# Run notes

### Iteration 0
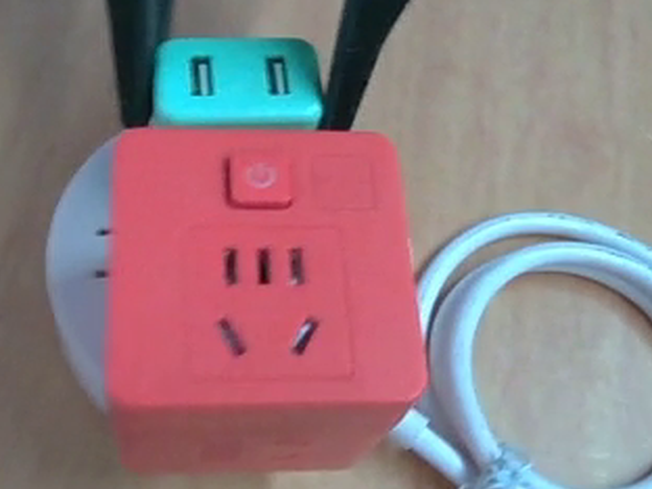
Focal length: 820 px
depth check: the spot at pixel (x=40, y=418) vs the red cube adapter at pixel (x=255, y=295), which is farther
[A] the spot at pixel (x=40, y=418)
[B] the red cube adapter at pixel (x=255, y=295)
A
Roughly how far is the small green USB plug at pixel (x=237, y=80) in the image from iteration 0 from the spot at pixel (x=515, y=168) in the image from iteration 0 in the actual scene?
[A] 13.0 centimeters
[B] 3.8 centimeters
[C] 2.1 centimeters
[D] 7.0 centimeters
A

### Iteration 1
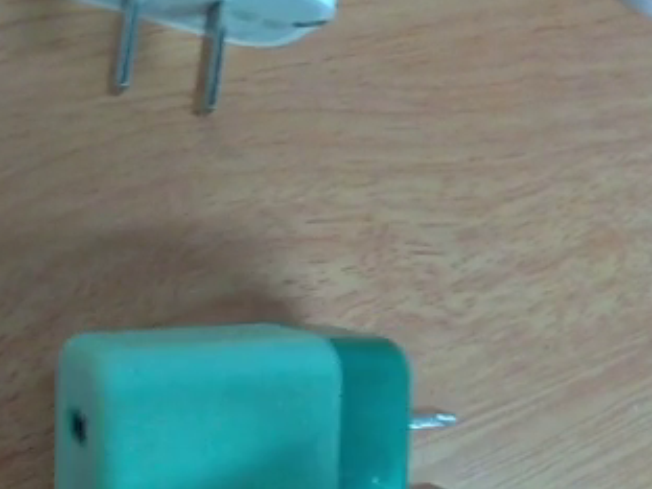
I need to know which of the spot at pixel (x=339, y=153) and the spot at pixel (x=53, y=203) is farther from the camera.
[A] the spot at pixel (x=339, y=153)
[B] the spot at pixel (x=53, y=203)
A
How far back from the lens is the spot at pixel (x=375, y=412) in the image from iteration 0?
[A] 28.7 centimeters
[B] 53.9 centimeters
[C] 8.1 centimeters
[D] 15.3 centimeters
D
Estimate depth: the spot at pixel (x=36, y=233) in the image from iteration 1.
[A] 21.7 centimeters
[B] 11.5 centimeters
B
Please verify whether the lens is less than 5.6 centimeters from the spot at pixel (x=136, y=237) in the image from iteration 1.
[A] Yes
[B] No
B
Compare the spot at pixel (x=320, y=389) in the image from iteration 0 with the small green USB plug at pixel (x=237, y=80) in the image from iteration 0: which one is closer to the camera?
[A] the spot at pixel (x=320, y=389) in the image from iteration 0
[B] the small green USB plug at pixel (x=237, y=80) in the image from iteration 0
A
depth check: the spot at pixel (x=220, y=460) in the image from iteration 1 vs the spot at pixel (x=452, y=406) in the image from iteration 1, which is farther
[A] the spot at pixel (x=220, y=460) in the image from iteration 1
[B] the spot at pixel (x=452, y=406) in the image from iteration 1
B
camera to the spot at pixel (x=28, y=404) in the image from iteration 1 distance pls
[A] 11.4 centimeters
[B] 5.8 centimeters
A
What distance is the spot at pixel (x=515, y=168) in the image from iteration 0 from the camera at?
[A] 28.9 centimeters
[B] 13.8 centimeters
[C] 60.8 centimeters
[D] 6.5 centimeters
A
